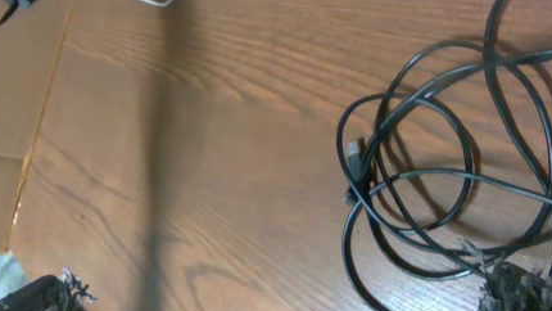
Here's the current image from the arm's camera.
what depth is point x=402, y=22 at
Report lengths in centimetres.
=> Around 36.2 cm
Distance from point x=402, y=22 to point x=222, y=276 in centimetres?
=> Around 31.4 cm
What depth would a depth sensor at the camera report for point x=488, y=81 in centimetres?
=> Around 30.5 cm
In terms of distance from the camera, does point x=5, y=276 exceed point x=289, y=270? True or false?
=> True
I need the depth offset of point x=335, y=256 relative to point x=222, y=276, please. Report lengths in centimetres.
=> Around -8.7 cm
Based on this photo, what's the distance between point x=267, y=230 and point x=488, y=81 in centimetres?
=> Around 24.0 cm
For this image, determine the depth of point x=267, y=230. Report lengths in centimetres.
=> Around 42.4 cm
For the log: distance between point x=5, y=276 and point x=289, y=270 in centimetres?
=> Around 83.8 cm
